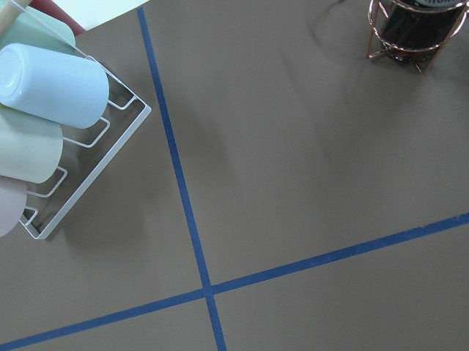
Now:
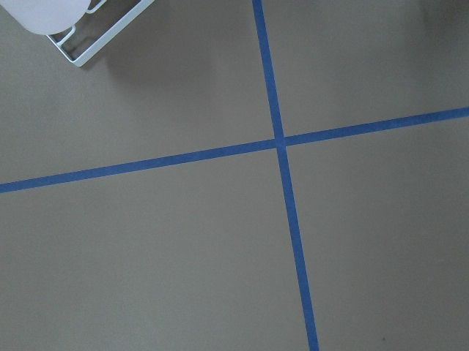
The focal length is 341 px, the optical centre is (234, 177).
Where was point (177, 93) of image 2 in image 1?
[118, 254]
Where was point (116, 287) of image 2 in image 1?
out of view
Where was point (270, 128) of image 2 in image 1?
[198, 278]
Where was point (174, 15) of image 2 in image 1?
[113, 186]
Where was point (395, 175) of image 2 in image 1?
[321, 316]
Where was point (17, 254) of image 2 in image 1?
out of view
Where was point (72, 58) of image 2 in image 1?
[39, 233]
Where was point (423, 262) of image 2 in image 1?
out of view
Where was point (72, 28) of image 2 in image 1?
[36, 210]
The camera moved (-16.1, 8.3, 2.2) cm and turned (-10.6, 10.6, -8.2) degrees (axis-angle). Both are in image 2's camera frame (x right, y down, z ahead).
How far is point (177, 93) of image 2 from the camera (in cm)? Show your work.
Same point in image 1: (118, 254)
Lens distortion: small
Without the rotation = (118, 254) rotated by (10.6, -10.6, 8.2) degrees = (39, 170)
Parallax in x = 39 - 177 = -138 px
Pixels from centre = 39 - 234 = -195 px
Depth = (focal length * move right - pixels from centre * move ahead) / parallax = (341 * (-16.1) - (-195) * 2.2) / (-138) = (-5490.1 - (-429)) / (-138) = -5061.1 / (-138) = 36.7 cm
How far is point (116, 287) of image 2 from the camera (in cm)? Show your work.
Same point in image 1: out of view, so can't triangulate
Depth by eye: about 36.9 cm
